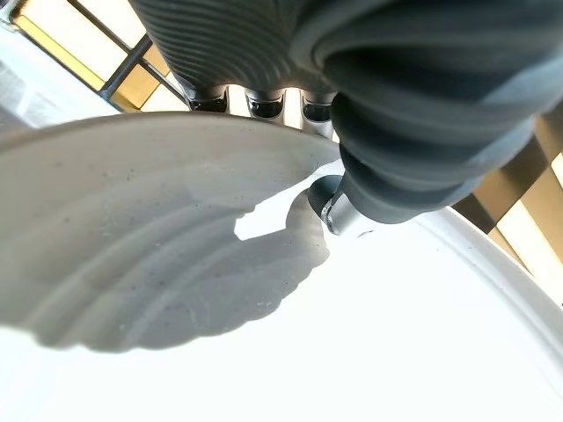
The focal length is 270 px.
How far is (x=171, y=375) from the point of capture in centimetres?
6.9

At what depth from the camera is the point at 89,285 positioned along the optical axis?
0.068 m

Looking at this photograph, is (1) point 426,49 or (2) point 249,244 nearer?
(1) point 426,49

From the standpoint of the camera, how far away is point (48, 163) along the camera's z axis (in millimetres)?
60

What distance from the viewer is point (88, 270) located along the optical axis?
68mm

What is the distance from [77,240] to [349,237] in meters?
0.076

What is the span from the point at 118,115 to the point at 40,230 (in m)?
0.034

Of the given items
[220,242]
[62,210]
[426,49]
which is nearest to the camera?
[426,49]

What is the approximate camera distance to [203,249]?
0.084m

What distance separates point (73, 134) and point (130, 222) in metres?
0.024

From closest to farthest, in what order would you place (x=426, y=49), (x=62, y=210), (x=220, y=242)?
(x=426, y=49) < (x=62, y=210) < (x=220, y=242)

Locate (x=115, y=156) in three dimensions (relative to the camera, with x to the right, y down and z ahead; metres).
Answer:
(-0.044, -0.018, 0.071)

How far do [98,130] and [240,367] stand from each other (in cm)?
7.1

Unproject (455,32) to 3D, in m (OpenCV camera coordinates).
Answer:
(0.021, -0.024, 0.035)

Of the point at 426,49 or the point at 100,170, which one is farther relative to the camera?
the point at 100,170

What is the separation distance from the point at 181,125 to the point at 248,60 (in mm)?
28

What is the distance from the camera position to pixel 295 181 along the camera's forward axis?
4.03 inches

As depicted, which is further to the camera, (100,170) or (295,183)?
(295,183)

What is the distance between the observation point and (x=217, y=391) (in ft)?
0.234

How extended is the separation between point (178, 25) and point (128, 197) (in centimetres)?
4.4

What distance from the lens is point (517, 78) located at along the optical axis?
0.037m

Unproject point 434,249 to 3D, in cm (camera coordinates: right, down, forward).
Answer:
(6.2, 0.9, 11.7)

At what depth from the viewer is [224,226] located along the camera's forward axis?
89 millimetres
